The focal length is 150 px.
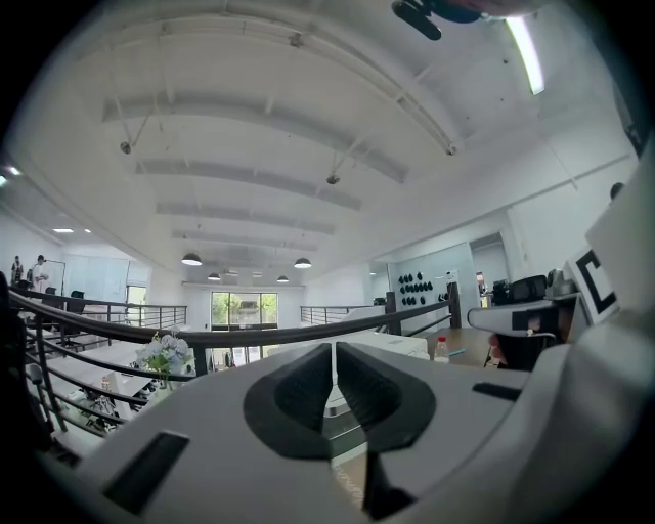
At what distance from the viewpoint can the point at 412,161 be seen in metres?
2.462

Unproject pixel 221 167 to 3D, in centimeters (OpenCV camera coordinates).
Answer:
(-215.9, -193.1, 242.2)

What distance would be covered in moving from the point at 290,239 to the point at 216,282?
3798mm

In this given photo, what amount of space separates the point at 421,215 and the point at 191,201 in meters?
5.375

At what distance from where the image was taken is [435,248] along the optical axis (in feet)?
12.398

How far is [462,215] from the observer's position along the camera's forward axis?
192.7 cm

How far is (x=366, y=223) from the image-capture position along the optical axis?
155.84 inches

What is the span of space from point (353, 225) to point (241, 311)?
5624 millimetres

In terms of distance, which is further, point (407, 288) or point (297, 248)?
point (297, 248)

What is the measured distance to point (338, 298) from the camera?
5.200 meters

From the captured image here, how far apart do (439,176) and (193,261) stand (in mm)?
5654

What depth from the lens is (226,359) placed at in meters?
5.386

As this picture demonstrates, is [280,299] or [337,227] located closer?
[337,227]

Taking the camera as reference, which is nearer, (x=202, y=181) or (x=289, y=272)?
(x=202, y=181)

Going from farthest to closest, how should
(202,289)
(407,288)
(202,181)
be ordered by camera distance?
(202,289), (407,288), (202,181)

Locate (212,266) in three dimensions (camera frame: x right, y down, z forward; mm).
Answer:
(-5006, 133, 5681)

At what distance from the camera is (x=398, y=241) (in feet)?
9.989

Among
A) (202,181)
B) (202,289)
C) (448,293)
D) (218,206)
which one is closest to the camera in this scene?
(448,293)

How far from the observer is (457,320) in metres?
1.908

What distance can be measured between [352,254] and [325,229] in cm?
134.1

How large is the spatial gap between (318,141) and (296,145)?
514 mm

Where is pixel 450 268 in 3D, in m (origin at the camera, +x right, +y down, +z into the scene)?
(3.304, 0.140, 3.575)

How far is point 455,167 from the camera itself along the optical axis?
1953mm
